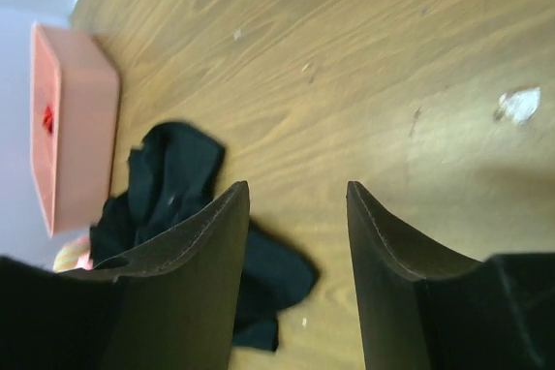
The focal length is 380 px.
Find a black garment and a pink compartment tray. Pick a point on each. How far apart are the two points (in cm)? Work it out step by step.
Black garment: pixel (175, 167), depth ≈ 42.4 cm
Pink compartment tray: pixel (74, 81), depth ≈ 52.0 cm
Difference across the image ≈ 20.8 cm
Depth difference = 52.0 - 42.4 = 9.6 cm
Distance = sqrt(difference across the image^2 + depth difference^2) = sqrt(20.8^2 + 9.6^2) = 22.9 cm
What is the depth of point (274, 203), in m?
0.308
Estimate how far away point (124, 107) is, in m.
0.569
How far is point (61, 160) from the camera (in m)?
0.558
